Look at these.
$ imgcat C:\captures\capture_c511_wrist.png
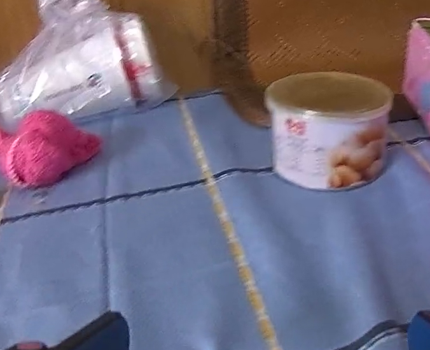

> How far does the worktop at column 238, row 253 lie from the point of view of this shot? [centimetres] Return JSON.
{"estimate_cm": 26.0}
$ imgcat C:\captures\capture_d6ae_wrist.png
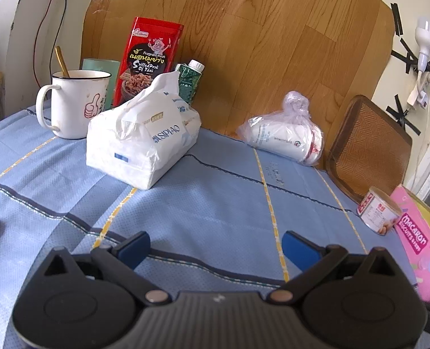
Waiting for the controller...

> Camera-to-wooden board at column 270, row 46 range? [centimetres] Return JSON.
{"estimate_cm": 39.5}
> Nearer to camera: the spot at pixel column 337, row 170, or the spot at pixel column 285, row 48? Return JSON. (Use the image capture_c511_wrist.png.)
{"estimate": "spot at pixel column 337, row 170"}
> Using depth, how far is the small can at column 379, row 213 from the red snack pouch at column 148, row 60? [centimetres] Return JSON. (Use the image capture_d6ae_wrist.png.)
{"estimate_cm": 46.4}
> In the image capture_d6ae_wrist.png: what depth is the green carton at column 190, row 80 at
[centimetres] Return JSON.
{"estimate_cm": 33.4}
